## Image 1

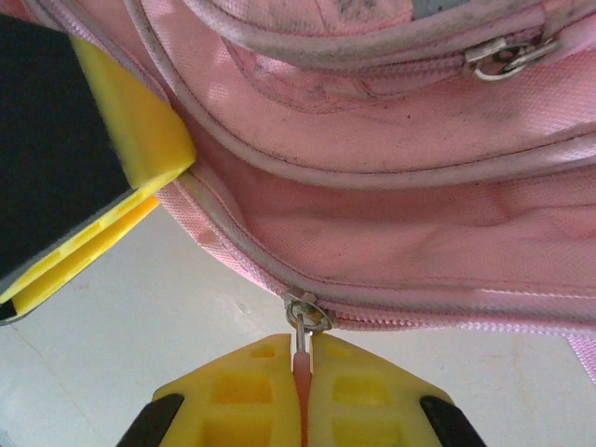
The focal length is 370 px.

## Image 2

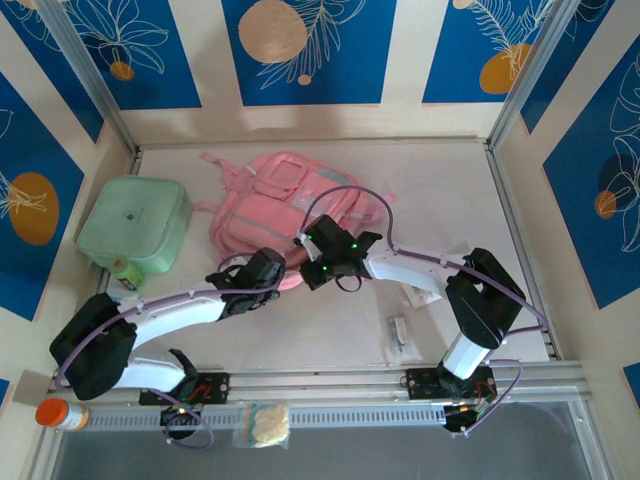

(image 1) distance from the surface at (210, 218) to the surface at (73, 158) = 0.050 m
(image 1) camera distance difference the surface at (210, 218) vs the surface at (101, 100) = 0.040 m
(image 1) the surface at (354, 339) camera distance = 0.161 m
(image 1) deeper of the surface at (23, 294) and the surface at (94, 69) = the surface at (23, 294)
